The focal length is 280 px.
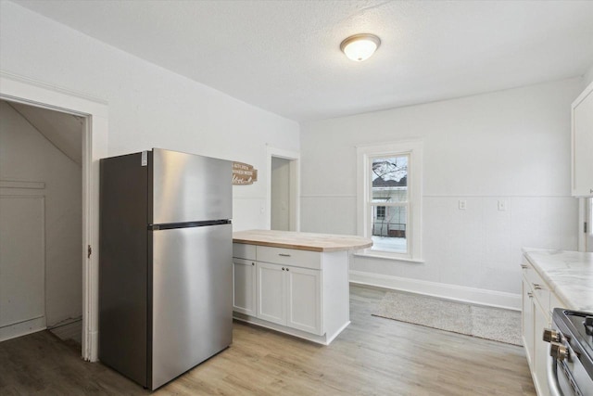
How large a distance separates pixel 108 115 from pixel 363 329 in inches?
119

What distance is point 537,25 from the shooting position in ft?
6.75

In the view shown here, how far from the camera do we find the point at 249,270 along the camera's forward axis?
2.86m

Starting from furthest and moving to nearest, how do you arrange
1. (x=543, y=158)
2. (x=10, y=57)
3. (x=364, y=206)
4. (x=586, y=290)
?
(x=364, y=206)
(x=543, y=158)
(x=10, y=57)
(x=586, y=290)

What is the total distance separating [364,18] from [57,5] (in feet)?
6.79

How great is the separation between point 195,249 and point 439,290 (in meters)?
3.16

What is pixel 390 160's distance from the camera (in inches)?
163

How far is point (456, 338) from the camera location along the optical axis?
2.63 meters

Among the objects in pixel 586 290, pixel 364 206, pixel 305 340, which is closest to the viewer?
pixel 586 290

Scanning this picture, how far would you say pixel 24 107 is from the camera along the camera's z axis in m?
2.67

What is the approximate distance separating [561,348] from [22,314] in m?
4.00

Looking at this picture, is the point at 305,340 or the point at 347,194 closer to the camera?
the point at 305,340

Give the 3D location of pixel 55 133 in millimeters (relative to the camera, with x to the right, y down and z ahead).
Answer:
(-2360, -634, 2760)

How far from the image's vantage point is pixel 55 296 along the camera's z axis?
2.91m

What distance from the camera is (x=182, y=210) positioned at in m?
2.07

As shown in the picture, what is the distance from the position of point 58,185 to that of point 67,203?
0.65ft

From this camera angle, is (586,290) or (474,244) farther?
(474,244)

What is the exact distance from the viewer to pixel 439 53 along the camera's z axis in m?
2.47

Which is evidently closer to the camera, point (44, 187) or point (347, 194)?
point (44, 187)

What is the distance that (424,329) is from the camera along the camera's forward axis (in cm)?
281

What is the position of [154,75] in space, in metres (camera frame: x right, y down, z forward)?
(-1.36, -1.17, 2.70)

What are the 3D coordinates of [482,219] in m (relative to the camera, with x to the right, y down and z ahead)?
(2.28, 0.26, 3.46)

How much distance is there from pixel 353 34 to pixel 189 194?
176 centimetres
